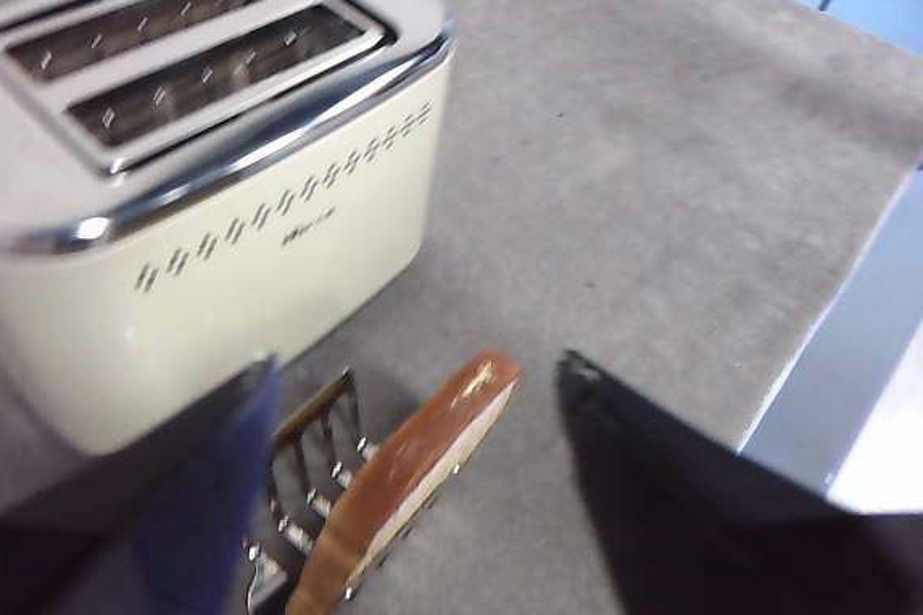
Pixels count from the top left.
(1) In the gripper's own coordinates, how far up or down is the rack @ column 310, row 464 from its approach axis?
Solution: down: 7.1 in
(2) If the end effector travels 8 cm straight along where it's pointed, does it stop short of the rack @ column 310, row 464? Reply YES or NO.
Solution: YES
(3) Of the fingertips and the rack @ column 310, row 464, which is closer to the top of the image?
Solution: the fingertips
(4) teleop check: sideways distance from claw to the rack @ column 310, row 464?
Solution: left: 2.3 in
